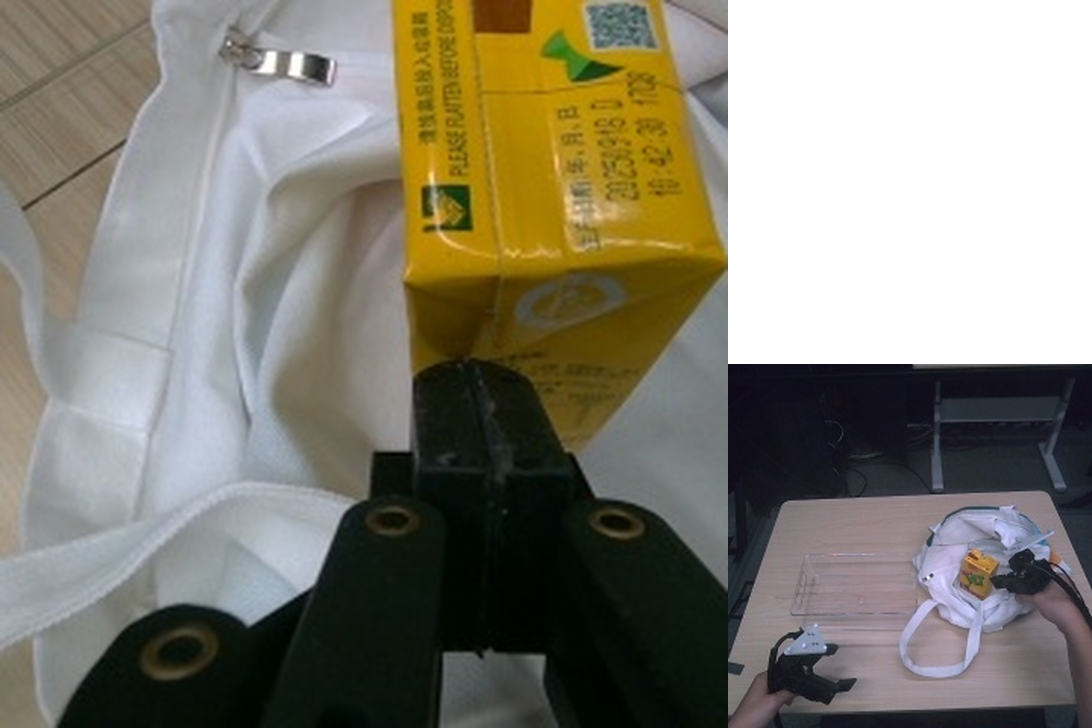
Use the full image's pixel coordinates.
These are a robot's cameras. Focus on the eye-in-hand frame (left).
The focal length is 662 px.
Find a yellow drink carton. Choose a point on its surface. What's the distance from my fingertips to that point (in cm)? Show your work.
Where the fingertips would meet: pixel (451, 402), depth ~ 11.2 cm
Yellow drink carton: pixel (554, 168), depth ~ 9.3 cm
Forward = object depth - fingertip depth = 9.3 - 11.2 = -1.9 cm
Right of the fingertips ~ 1.3 cm
Down from the fingertips ~ -3.4 cm
Total distance = sqrt(forward**2 + right**2 + down**2) = sqrt((-1.9)**2 + 1.3**2 + (-3.4)**2) = 4.1 cm
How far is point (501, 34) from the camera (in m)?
0.10
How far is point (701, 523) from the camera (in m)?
0.17
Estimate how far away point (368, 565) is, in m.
0.06
